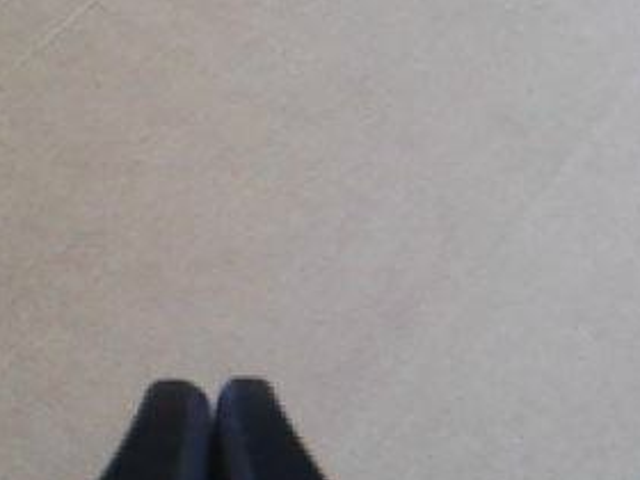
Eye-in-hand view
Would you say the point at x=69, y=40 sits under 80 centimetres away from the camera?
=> yep
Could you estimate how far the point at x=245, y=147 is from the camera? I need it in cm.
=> 32.8
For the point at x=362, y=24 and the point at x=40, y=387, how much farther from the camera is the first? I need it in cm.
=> 7.9
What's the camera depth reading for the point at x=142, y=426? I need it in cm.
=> 10.6
